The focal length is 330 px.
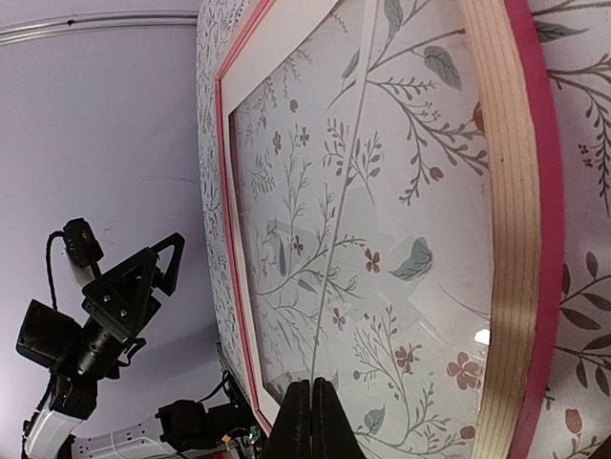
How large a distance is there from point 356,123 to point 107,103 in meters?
0.606

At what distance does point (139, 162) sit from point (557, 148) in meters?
0.665

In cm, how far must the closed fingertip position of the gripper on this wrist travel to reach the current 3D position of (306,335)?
14.6

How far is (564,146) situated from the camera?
2.67 inches

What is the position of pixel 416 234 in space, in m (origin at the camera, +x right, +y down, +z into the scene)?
(0.044, 0.003, 0.127)

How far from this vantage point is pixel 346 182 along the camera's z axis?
0.166m

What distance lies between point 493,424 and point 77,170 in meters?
0.698

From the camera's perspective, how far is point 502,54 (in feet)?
0.208

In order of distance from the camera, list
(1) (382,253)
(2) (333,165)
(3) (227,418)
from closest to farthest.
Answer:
(1) (382,253) → (2) (333,165) → (3) (227,418)

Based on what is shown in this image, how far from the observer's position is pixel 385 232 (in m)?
0.144

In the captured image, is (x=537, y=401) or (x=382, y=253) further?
(x=382, y=253)

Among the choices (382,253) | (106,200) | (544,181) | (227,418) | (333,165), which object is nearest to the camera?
(544,181)

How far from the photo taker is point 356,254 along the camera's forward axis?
167 mm

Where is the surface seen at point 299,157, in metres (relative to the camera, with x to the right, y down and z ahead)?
(-0.005, -0.046, 0.210)

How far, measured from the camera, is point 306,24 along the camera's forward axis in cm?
17.8

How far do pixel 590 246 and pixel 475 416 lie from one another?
0.079 metres

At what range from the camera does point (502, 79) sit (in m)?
0.065

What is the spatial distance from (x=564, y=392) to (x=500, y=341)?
33 mm

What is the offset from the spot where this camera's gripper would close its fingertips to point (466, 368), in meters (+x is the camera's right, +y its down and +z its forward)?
(0.060, 0.002, 0.013)

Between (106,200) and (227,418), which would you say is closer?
(227,418)

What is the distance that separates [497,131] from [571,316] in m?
0.057

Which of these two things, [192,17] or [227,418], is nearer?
[227,418]

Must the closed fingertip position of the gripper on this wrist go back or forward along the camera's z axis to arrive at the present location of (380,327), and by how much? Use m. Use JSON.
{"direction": "forward", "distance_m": 0.061}

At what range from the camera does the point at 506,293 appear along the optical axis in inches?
2.86

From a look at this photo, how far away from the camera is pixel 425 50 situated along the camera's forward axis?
10.6 cm

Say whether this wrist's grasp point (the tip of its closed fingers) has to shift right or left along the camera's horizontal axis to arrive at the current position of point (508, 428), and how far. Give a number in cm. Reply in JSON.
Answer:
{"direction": "right", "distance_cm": 5.9}

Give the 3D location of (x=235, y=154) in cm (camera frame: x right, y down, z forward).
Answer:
(-7.9, -8.0, 34.4)
